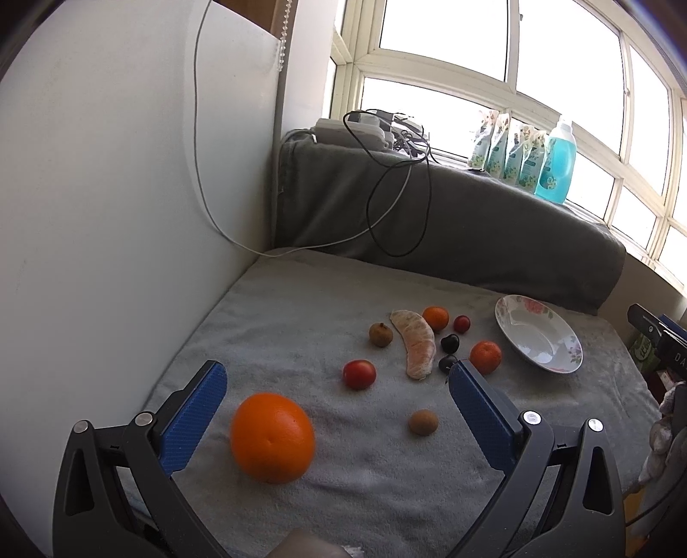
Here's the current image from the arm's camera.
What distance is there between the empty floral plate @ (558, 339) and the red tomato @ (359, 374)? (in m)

0.36

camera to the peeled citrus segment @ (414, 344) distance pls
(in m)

0.31

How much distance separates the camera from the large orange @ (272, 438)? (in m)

0.15

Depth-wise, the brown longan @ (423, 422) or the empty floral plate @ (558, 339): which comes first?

brown longan

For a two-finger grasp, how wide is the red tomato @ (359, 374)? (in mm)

35

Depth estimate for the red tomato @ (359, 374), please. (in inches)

10

